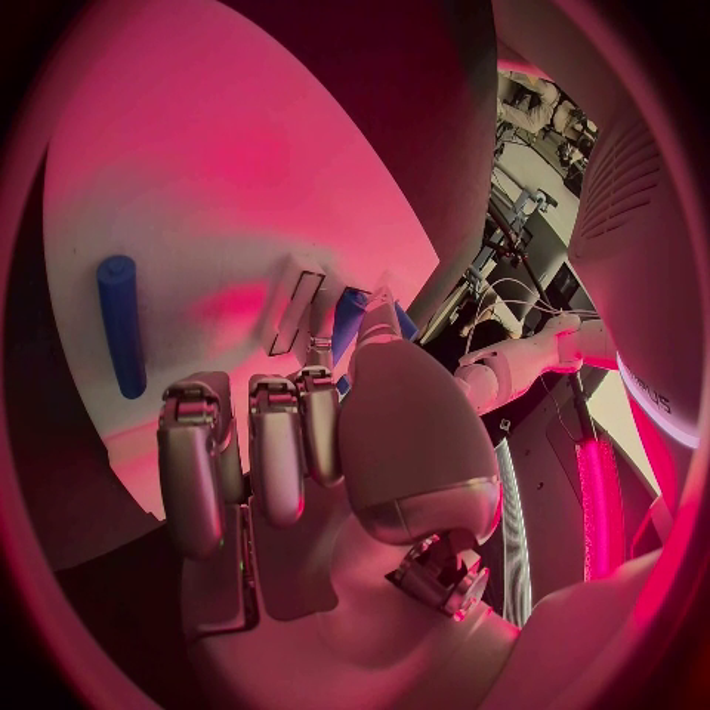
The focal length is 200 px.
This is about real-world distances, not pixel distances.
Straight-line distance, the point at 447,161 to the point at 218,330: 21 centimeters.
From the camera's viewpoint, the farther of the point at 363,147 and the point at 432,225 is the point at 432,225.
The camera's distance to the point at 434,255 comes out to 26 centimeters.
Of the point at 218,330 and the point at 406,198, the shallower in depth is the point at 218,330.
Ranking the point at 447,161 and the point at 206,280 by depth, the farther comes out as the point at 447,161.
